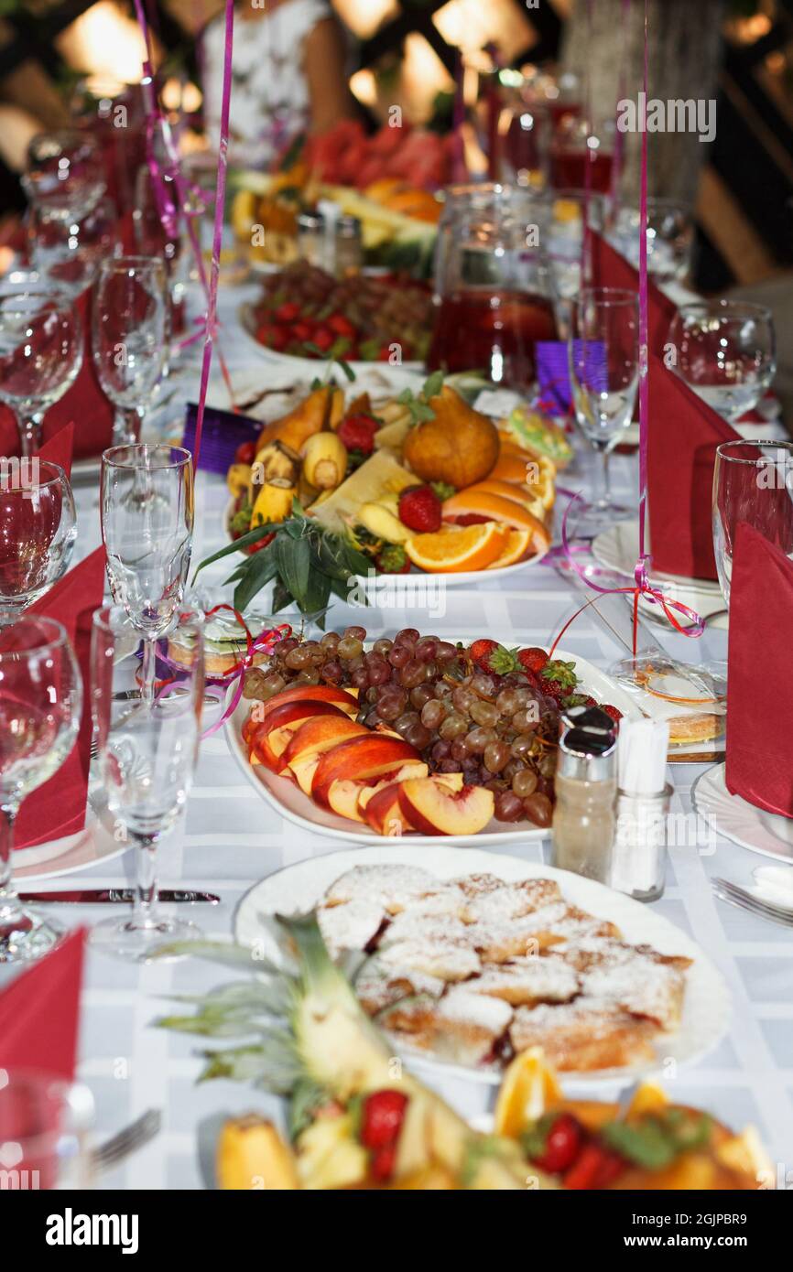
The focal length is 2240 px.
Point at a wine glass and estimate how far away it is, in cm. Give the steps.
Location: (146, 759)
Edge pixels: (126, 613), (141, 959)
Span in pixels = √((141 − 126)² + (959 − 613)²) = 346 px
Physical span ≈ 21.9 cm
Distance from the camera = focal length × physical span ÷ span in pixels = 2240 × 21.9 ÷ 346 = 141.8 cm
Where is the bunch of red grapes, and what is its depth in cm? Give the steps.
Location: (436, 708)
Edge pixels: (283, 640), (555, 765)
Span in pixels = √((555 − 283)² + (765 − 640)²) = 299 px
Physical span ≈ 21.7 cm
Distance from the camera = focal length × physical span ÷ span in pixels = 2240 × 21.7 ÷ 299 = 162.6 cm
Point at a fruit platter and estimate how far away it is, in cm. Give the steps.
Location: (413, 733)
Edge pixels: (229, 737), (638, 714)
Span in pixels = √((638 − 229)² + (737 − 714)²) = 410 px
Physical span ≈ 29.5 cm
Distance from the camera = focal length × physical span ÷ span in pixels = 2240 × 29.5 ÷ 410 = 161.2 cm
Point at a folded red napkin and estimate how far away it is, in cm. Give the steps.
Location: (72, 775)
Edge pixels: (48, 841), (91, 554)
Span in pixels = √((91 − 48)² + (841 − 554)²) = 290 px
Physical span ≈ 20.2 cm
Distance from the camera = focal length × physical span ÷ span in pixels = 2240 × 20.2 ÷ 290 = 156.0 cm
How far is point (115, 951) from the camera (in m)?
1.428
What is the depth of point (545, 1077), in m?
1.289
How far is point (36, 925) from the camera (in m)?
1.443
